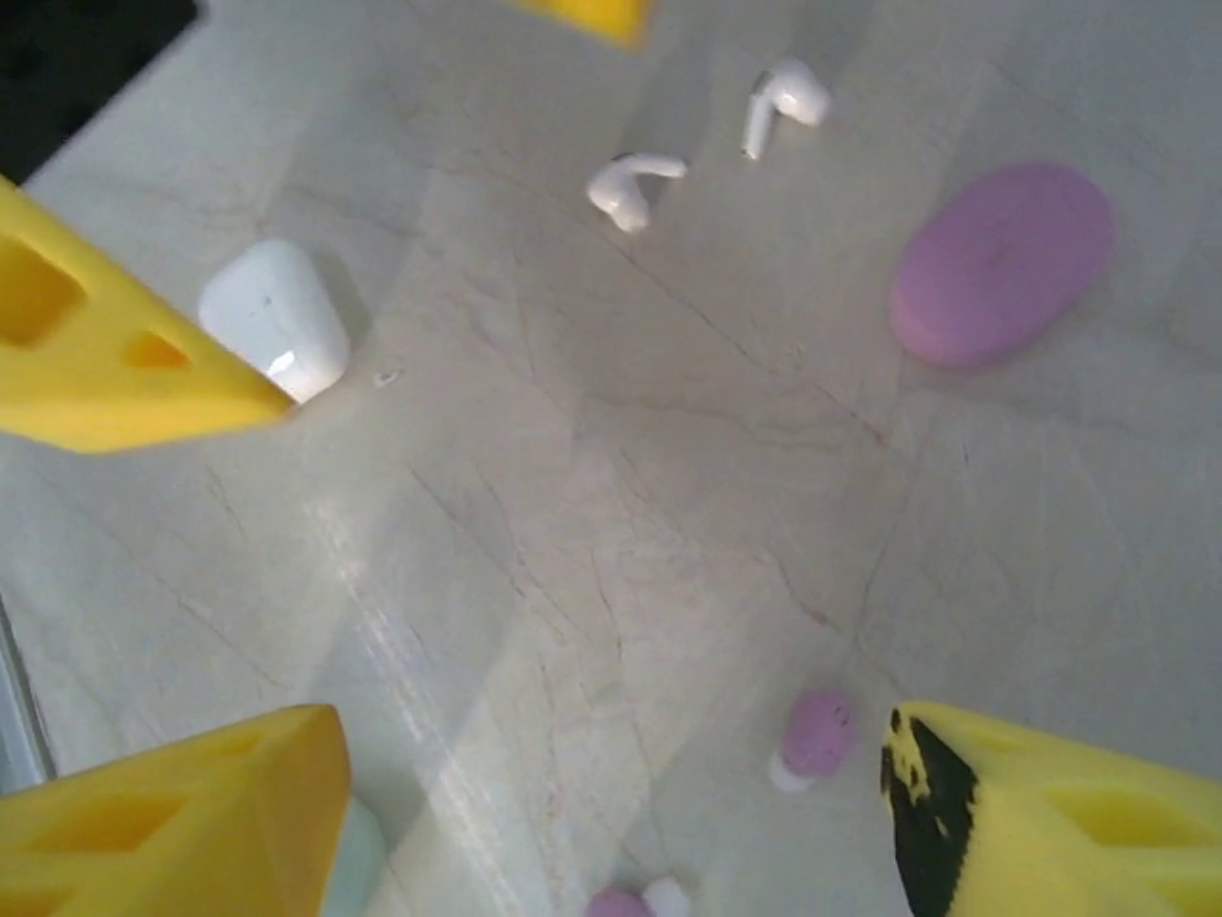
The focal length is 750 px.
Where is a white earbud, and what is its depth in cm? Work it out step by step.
Position in the image: (787, 90)
Endpoints: (747, 123), (818, 82)
Span in the image = sqrt((818 - 747)^2 + (123 - 82)^2) = 82 px
Actual span: about 2.5 cm
Distance = focal length * actual span / span in the image = 750 * 2.5 / 82 = 22.9 cm
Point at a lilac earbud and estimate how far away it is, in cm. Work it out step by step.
Position in the image: (816, 740)
Endpoints: (796, 791), (835, 692)
Span in the image = sqrt((835 - 796)^2 + (791 - 692)^2) = 106 px
Actual span: about 2.8 cm
Distance = focal length * actual span / span in the image = 750 * 2.8 / 106 = 19.8 cm
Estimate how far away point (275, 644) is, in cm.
24.1
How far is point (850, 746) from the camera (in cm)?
19.7
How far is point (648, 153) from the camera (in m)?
0.25
